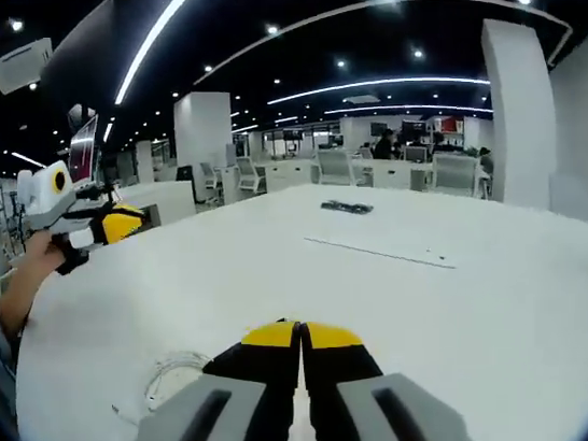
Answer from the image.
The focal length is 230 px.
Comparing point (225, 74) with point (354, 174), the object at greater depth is point (225, 74).
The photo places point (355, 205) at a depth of 672mm.
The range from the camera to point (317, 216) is 630mm.
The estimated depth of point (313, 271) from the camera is 351mm.
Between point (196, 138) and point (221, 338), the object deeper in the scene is point (196, 138).
